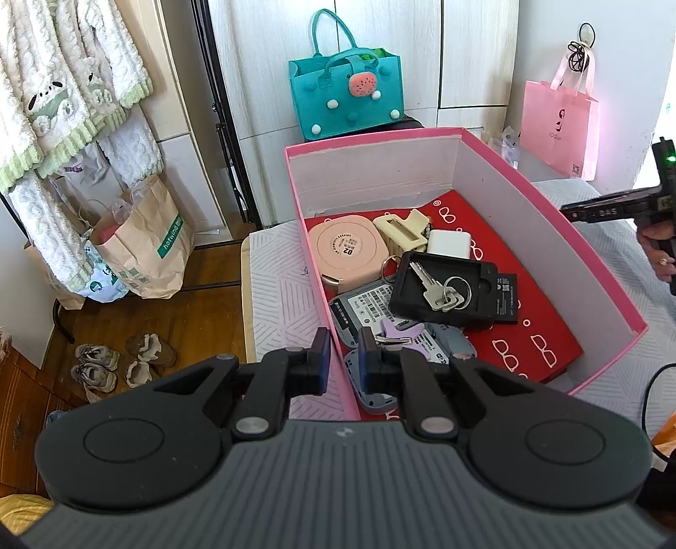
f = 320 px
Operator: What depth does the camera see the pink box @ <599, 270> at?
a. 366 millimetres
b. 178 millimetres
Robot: b. 178 millimetres
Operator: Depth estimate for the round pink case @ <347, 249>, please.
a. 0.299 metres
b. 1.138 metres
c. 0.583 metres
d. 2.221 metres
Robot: a. 0.299 metres
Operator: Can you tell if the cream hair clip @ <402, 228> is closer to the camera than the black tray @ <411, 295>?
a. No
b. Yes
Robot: a. No
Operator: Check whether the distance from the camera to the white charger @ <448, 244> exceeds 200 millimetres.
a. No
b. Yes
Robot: b. Yes
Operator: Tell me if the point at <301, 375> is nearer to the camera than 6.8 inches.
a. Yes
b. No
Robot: a. Yes
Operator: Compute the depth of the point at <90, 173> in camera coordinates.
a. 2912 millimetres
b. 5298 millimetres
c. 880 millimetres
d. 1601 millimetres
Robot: c. 880 millimetres
